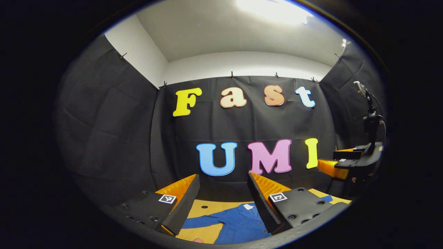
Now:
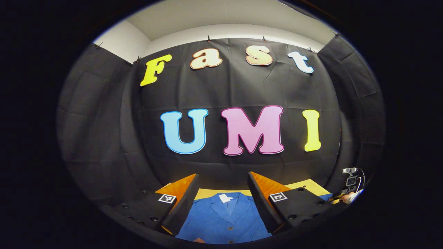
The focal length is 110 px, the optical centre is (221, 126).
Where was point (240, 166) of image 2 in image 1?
hidden
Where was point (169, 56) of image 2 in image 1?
[199, 90]
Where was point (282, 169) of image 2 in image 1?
[291, 182]
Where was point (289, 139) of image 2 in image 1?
[295, 161]
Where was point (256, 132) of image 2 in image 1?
[272, 158]
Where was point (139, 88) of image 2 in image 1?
[171, 117]
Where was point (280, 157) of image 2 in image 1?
[289, 174]
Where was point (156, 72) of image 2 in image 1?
[189, 104]
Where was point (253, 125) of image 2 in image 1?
[270, 153]
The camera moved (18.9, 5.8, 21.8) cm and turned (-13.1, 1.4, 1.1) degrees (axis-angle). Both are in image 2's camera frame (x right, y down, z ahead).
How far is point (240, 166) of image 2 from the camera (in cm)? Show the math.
Match in image 1: hidden, so can't triangulate
Depth: about 62.4 cm
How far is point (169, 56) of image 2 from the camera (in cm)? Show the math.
Match in image 1: (199, 90)
Lens distortion: too large to triangulate
Depth: about 68.5 cm
